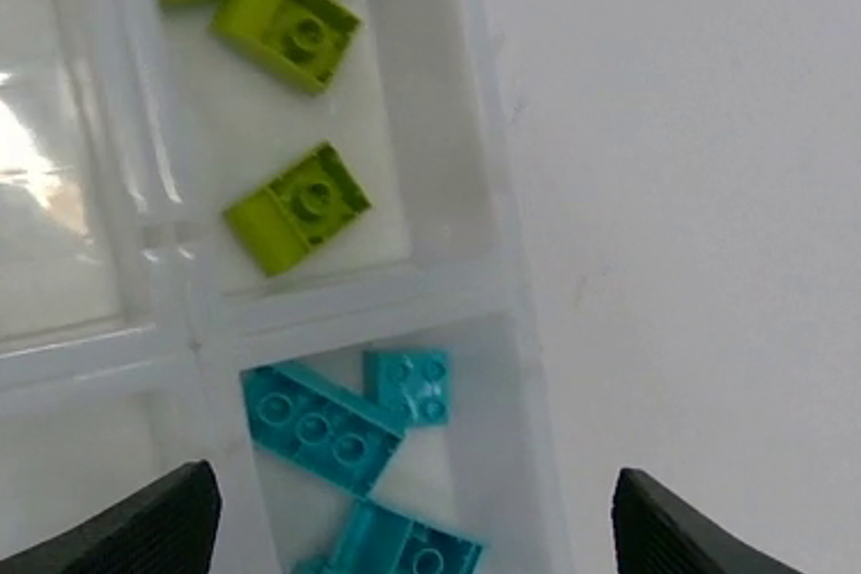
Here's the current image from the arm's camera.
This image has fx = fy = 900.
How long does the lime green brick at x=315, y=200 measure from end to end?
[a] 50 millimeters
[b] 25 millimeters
a
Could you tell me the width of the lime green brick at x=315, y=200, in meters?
0.031 meters.
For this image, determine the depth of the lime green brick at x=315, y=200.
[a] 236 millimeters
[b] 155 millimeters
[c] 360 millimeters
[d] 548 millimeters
c
